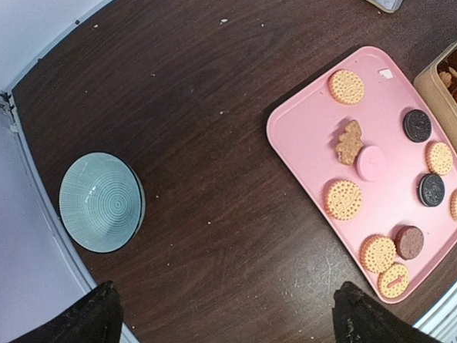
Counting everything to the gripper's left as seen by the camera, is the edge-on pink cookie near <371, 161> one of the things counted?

no

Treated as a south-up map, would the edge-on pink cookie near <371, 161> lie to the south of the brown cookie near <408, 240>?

yes

